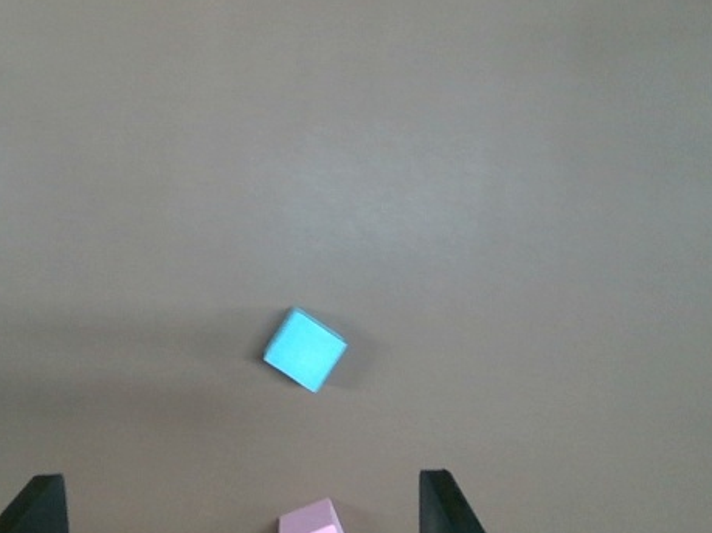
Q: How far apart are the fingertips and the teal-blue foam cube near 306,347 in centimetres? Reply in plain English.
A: Distance from the fingertips to the teal-blue foam cube near 306,347: 43.5 centimetres.
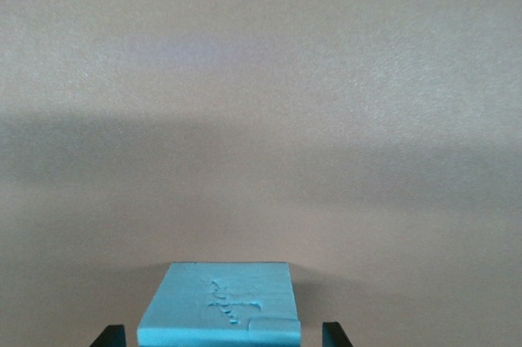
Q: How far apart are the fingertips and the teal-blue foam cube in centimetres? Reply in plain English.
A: Distance from the fingertips to the teal-blue foam cube: 4.6 centimetres.
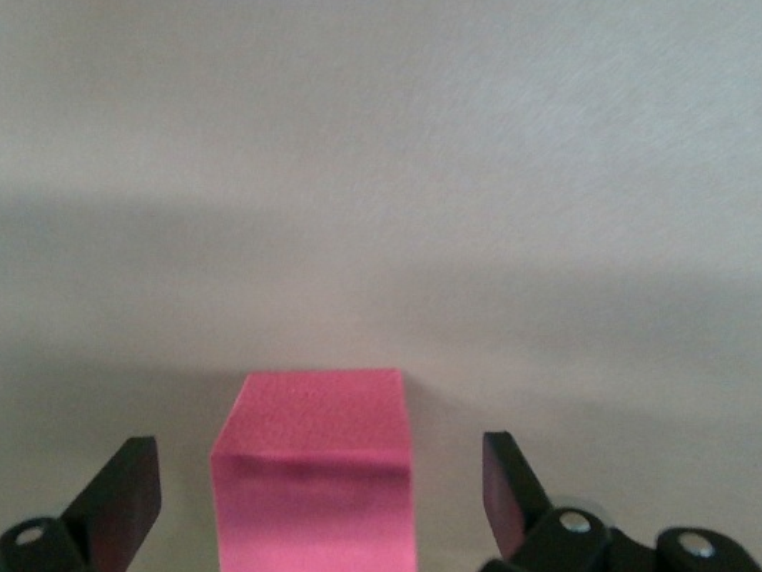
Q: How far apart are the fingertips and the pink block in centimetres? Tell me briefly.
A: Distance from the fingertips to the pink block: 0.8 centimetres.
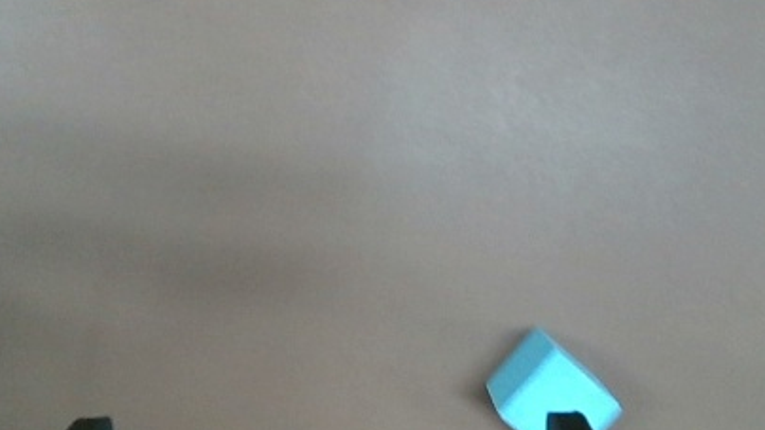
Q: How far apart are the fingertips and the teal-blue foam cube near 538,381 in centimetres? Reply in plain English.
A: Distance from the fingertips to the teal-blue foam cube near 538,381: 35.3 centimetres.
